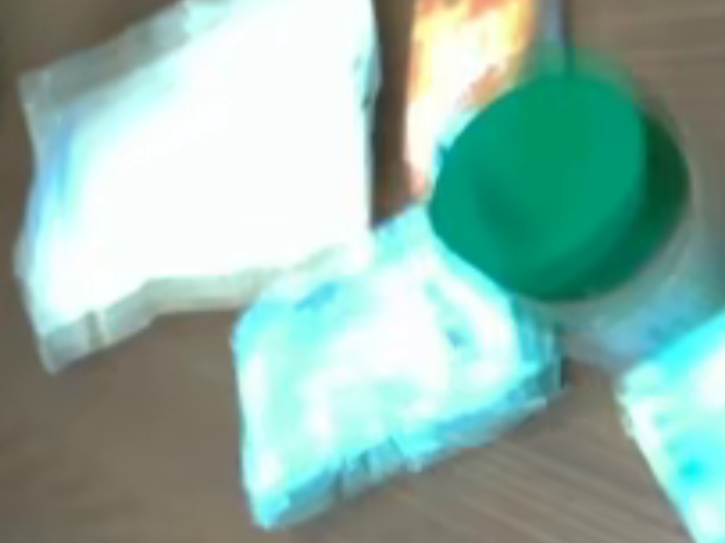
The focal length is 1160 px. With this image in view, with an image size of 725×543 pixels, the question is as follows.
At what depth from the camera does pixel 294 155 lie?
471mm

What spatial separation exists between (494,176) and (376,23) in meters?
0.202

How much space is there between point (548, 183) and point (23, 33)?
490 millimetres

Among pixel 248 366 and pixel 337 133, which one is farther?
pixel 337 133

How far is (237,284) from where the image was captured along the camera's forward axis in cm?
49.2

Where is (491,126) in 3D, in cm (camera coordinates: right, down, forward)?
(3.4, -4.0, 32.2)

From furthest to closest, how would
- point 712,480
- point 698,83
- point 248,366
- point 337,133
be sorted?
point 337,133
point 248,366
point 698,83
point 712,480

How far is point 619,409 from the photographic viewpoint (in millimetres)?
366

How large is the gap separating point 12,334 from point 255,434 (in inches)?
8.63

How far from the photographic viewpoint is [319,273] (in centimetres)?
41.1

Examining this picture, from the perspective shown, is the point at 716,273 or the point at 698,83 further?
the point at 698,83

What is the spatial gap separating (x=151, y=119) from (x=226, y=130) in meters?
0.045

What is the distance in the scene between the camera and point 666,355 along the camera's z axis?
1.084 ft

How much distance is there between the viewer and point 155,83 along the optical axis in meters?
0.521

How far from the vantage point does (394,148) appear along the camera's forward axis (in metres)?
0.461

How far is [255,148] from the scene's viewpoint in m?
0.480

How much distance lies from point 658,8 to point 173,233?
0.217 meters

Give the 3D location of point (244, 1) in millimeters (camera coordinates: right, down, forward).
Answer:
(-54, -123, 519)

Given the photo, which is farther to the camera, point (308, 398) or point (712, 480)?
point (308, 398)

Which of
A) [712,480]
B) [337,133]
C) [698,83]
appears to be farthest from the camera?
[337,133]

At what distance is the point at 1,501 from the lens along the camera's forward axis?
54.1 centimetres

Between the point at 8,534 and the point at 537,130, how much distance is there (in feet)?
1.117

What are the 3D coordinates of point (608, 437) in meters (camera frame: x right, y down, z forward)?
(0.073, 0.049, 0.365)
